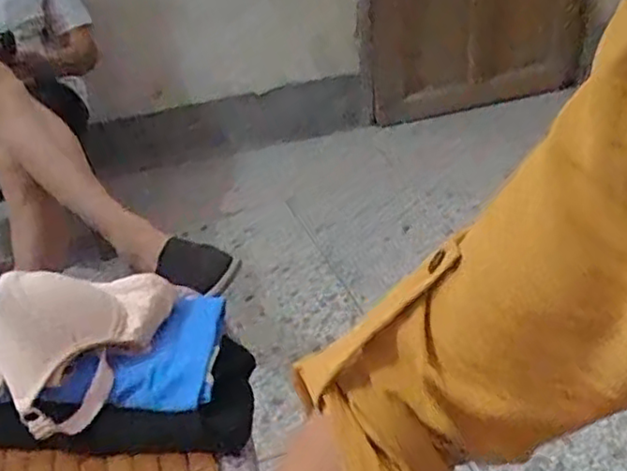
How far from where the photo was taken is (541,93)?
2.525 m

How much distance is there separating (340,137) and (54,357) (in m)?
1.876

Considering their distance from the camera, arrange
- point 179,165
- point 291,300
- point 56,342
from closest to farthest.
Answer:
point 56,342, point 291,300, point 179,165

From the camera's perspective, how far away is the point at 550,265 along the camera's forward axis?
27.5 centimetres

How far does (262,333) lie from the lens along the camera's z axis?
1428mm

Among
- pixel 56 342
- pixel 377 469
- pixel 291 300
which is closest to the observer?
pixel 377 469

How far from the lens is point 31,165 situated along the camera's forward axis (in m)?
1.361

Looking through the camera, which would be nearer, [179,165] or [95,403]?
[95,403]

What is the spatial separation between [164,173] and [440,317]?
1.795 meters

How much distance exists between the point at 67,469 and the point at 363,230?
4.174ft

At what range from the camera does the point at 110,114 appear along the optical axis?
1.884 m

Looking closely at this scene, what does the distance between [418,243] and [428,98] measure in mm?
845

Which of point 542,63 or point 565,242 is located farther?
point 542,63

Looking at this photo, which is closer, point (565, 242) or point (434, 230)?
point (565, 242)

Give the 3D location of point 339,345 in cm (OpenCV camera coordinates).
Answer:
(1.4, 5.8, 35.6)

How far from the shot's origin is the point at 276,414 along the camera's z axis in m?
1.212

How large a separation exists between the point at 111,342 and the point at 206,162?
5.732 feet

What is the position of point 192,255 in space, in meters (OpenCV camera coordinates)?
(-0.200, 0.033, 1.127)

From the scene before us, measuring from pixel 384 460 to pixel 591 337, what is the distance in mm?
123

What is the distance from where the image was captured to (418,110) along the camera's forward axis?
2.407 meters

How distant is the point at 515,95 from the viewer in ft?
8.192

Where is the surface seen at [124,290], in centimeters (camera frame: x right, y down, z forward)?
(-18.2, 5.3, 65.5)

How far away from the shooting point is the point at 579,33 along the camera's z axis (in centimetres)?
244.2
